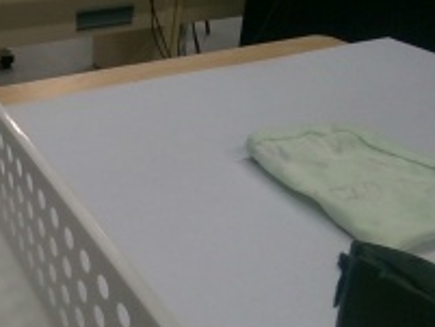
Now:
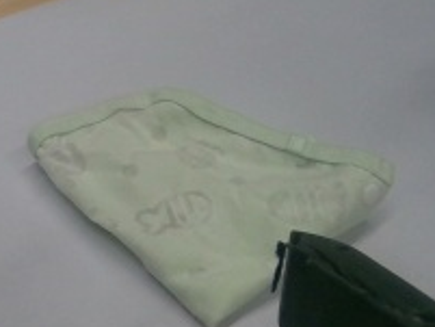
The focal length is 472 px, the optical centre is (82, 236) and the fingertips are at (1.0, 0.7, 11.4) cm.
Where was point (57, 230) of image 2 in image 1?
[268, 195]
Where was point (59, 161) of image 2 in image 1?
[271, 155]
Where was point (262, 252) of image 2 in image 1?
[421, 219]
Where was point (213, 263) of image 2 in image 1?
[386, 220]
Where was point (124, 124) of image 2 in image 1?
[313, 141]
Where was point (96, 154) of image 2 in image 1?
[296, 154]
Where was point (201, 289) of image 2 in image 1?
[379, 233]
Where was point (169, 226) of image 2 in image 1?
[354, 198]
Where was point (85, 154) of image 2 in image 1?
[289, 153]
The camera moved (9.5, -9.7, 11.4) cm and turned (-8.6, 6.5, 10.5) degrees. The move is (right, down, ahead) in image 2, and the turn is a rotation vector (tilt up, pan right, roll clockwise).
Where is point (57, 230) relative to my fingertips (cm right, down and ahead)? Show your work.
Same point in image 1: (268, 195)
Lens distortion: small
Corrected for the turn = (268, 195) rotated by (8.6, -6.5, -10.5) degrees = (196, 97)
Parallax in x = 196 - 57 = 139 px
Pixels from centre = 196 - 82 = 114 px
Depth = (focal length · move right - pixels from centre · move ahead) / parallax = (472 · 9.5 - 114 · 11.4) / 139 = (4484 - 1299.6) / 139 = 3184.4 / 139 = 22.9 cm
Right of the camera = (x - centre x) · depth / focal length = (57 - 82) · 22.9 / 472 = -1.2 cm
Down from the camera = (y - centre y) · depth / focal length = (230 - 236) · 22.9 / 472 = -0.3 cm
From the fingertips = (right, down, depth) - fingertips = (-1.2, -0.3, 22.9) - (1.0, 0.7, 11.4) = (-2.2, -1.0, 11.5) cm
Between the fingers? no
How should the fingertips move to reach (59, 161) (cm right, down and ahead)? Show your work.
Same point in image 1: (271, 155)
Lens distortion: small
Corrected for the turn = (271, 155) rotated by (8.6, -6.5, -10.5) degrees = (194, 55)
Parallax in x = 194 - 59 = 135 px
Pixels from centre = 194 - 82 = 112 px
Depth = (focal length · move right - pixels from centre · move ahead) / parallax = (472 · 9.5 - 112 · 11.4) / 135 = (4484 - 1276.8) / 135 = 3207.2 / 135 = 23.8 cm
Right of the camera = (x - centre x) · depth / focal length = (59 - 82) · 23.8 / 472 = -1.2 cm
Down from the camera = (y - centre y) · depth / focal length = (161 - 236) · 23.8 / 472 = -3.8 cm
From the fingertips = (right, down, depth) - fingertips = (-1.2, -3.8, 23.8) - (1.0, 0.7, 11.4) = (-2.2, -4.5, 12.4) cm
Between the fingers? no
